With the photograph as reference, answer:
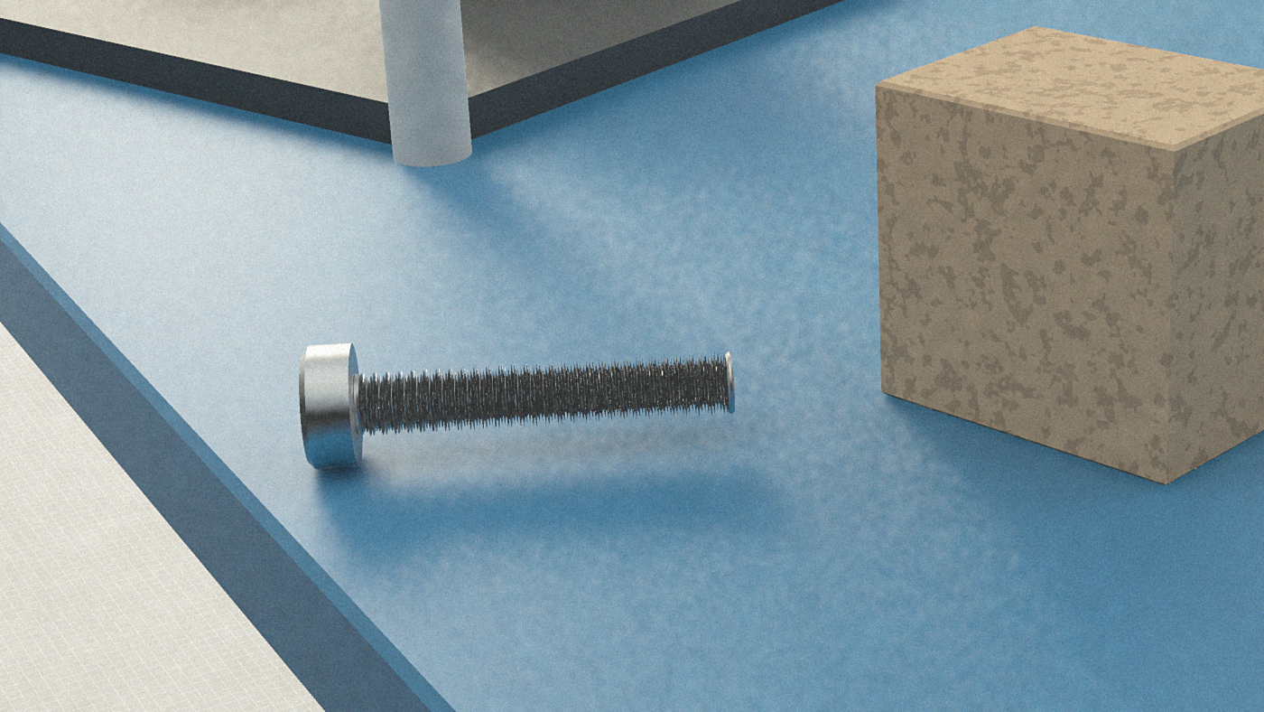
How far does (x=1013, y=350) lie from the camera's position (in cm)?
47.5

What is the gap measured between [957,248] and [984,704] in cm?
11.0

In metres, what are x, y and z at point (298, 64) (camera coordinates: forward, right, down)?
(0.702, -0.089, -0.078)

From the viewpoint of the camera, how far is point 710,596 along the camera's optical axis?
1.411 ft

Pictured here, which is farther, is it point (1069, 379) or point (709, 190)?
point (709, 190)

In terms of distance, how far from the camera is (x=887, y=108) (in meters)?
0.48

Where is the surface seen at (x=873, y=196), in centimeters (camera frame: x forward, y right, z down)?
(61.1, 5.6, -3.7)

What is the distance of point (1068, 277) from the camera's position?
0.46m

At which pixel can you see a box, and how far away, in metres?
[1076, 247], 0.457 metres

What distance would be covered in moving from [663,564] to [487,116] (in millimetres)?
252

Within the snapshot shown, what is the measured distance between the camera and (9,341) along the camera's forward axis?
7.653ft

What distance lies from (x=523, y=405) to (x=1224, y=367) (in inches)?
4.94

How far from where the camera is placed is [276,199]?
63.3cm

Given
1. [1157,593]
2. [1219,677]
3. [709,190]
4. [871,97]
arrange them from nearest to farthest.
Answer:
[1219,677], [1157,593], [709,190], [871,97]

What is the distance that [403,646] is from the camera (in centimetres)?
42.0

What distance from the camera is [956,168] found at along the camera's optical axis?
471 mm

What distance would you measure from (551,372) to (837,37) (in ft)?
0.93

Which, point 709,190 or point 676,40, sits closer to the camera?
point 709,190
